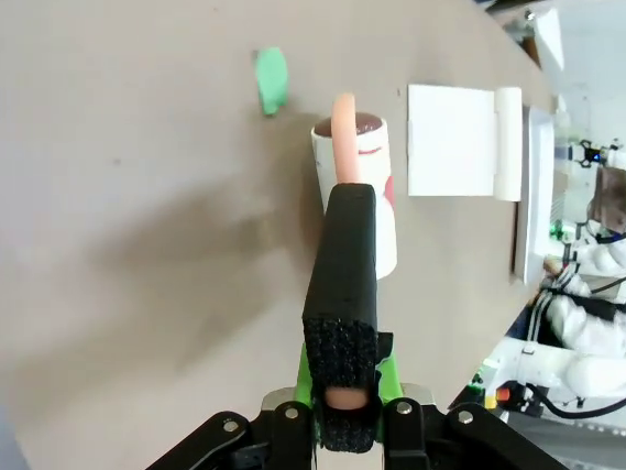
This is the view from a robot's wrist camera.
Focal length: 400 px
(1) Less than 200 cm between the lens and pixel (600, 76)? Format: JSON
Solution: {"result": false}
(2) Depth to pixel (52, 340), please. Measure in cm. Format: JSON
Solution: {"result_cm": 14.5}
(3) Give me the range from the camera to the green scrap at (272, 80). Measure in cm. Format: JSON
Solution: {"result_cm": 22.3}
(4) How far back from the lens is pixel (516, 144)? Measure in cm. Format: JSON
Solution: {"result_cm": 33.1}
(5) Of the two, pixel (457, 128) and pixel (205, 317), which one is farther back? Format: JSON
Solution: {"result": "pixel (457, 128)"}
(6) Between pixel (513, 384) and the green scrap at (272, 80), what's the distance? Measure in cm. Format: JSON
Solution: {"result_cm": 123.3}
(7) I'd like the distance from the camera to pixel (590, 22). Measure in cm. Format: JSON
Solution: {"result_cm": 276.0}
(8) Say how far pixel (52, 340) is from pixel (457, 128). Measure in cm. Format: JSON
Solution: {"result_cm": 34.9}
